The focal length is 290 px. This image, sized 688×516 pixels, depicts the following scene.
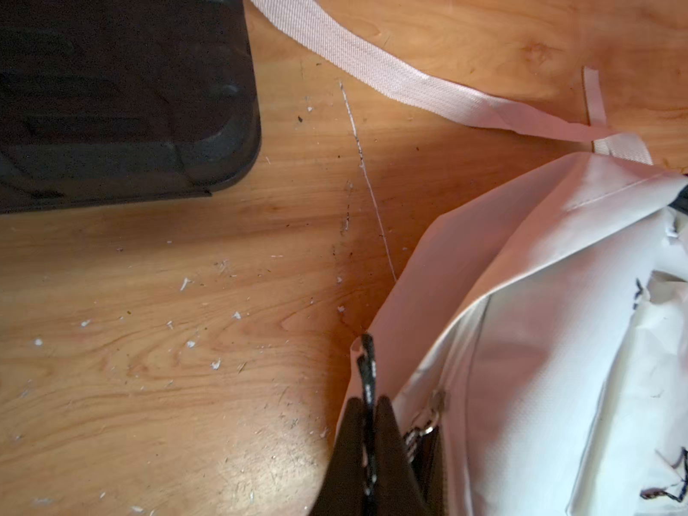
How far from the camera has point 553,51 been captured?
265 millimetres

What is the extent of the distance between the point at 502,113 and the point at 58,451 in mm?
359

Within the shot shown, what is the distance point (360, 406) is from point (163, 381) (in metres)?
0.13

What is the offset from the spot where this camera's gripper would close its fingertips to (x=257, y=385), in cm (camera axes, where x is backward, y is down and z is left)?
(-8.5, 2.4, 5.9)

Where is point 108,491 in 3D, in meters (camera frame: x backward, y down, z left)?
(-0.160, 0.111, 0.119)

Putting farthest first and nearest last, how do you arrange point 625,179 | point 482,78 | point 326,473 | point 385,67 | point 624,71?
point 624,71
point 482,78
point 385,67
point 625,179
point 326,473

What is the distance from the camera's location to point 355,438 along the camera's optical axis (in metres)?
0.08

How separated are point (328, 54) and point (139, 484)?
261mm

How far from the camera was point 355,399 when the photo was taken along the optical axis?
0.300 feet

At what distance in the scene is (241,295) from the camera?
17.9cm

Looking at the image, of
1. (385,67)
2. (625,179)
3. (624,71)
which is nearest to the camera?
(625,179)

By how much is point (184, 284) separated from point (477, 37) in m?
0.29

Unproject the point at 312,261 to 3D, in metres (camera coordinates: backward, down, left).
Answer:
(-0.192, 0.002, 0.020)

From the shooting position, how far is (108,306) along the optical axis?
0.522 feet

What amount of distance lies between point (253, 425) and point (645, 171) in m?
0.27

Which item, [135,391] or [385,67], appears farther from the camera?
[385,67]

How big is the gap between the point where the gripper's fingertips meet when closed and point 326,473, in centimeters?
3.1

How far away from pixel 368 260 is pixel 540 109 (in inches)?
8.82

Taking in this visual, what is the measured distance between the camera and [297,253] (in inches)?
7.42

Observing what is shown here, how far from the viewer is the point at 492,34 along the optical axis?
0.788 ft

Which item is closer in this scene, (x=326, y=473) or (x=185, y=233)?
(x=326, y=473)

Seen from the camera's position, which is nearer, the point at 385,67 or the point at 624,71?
the point at 385,67

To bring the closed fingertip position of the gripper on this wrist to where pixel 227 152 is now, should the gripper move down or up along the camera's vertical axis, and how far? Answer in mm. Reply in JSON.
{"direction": "up", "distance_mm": 88}

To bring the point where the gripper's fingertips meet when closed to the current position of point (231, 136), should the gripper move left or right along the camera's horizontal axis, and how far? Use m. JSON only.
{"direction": "left", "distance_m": 0.052}

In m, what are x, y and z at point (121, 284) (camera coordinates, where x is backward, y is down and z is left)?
(-0.161, 0.013, 0.115)

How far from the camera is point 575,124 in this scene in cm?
27.4

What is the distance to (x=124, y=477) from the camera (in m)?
0.16
